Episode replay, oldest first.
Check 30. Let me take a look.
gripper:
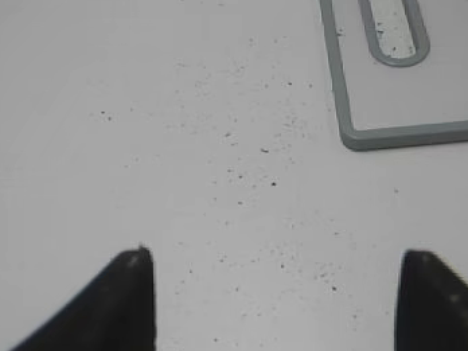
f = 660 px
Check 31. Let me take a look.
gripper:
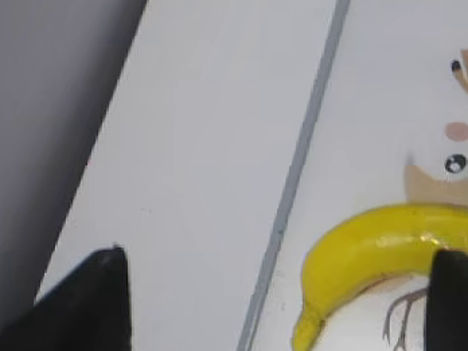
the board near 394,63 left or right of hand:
Right.
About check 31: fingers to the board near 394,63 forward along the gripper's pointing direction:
257 millimeters.
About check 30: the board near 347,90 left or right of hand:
Right.
